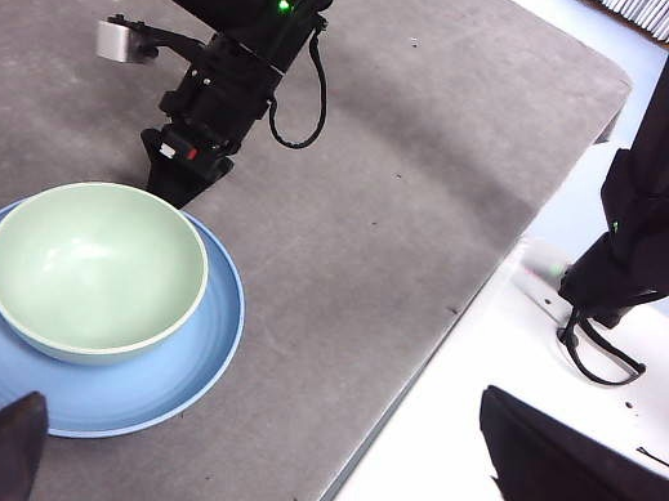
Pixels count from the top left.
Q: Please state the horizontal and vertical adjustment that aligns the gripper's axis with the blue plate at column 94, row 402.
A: 110 mm to the left; 141 mm down
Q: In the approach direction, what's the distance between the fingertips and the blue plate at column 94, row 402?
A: 213 mm
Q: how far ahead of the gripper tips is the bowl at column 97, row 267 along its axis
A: 302 mm
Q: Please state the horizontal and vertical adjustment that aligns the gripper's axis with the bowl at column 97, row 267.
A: 127 mm to the left; 83 mm down
